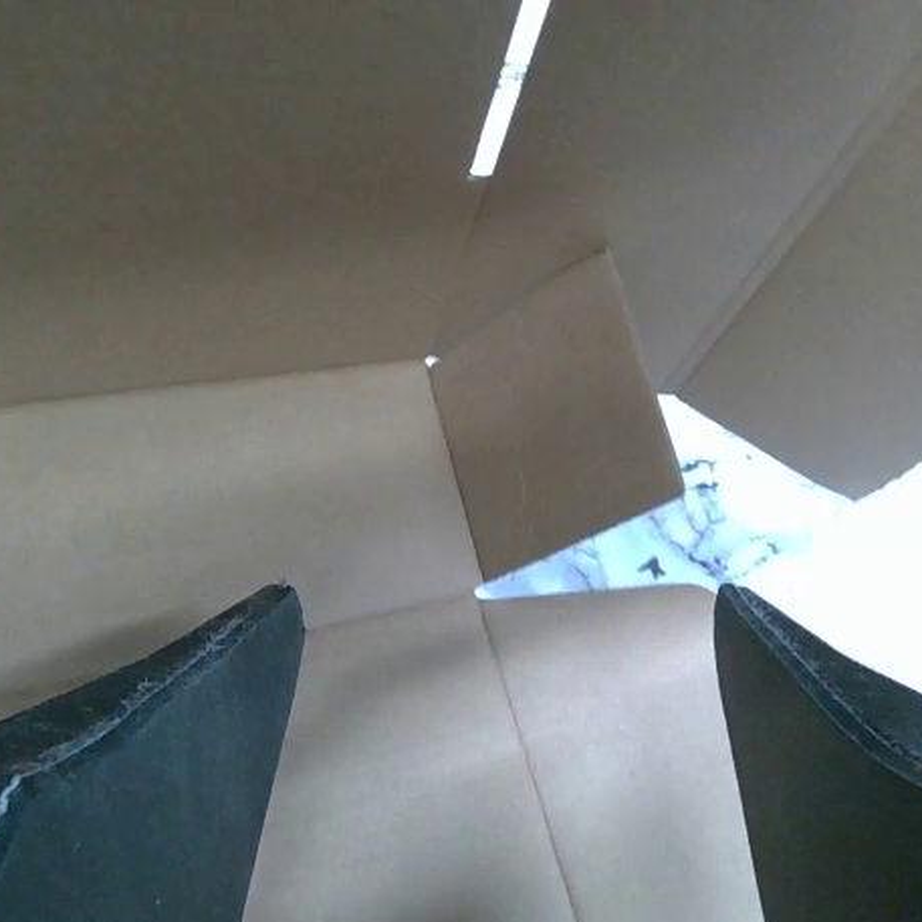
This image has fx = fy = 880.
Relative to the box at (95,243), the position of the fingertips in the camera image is lower.
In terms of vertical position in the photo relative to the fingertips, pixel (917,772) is further down.
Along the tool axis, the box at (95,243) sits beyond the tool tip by 5 centimetres.
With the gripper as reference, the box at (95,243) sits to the left.
